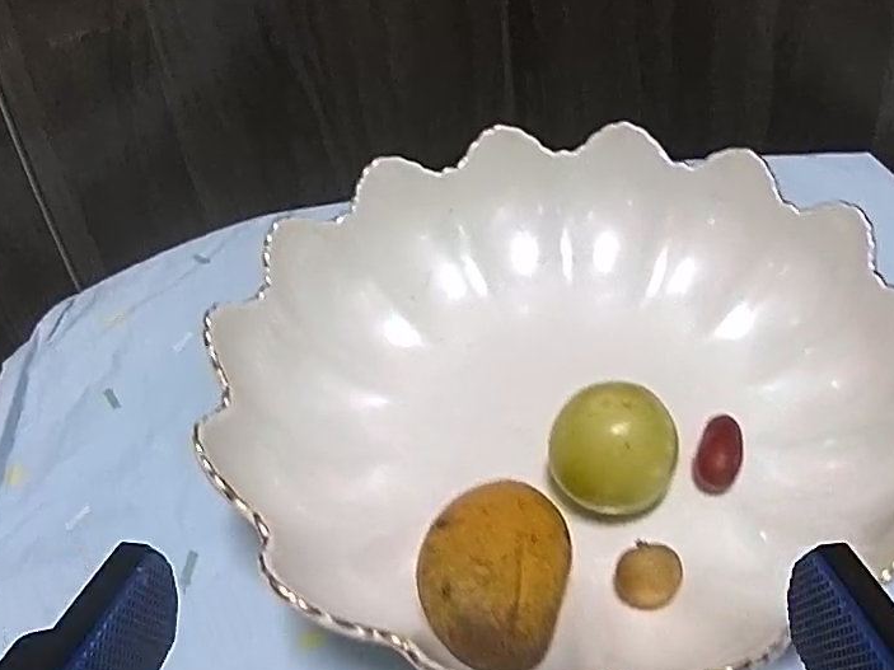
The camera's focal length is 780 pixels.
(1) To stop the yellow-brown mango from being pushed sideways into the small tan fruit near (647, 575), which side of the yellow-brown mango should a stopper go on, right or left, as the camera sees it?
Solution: Right
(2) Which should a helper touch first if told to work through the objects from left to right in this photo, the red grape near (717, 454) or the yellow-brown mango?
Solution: The yellow-brown mango
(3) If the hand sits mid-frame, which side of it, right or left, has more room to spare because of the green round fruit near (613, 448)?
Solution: Left
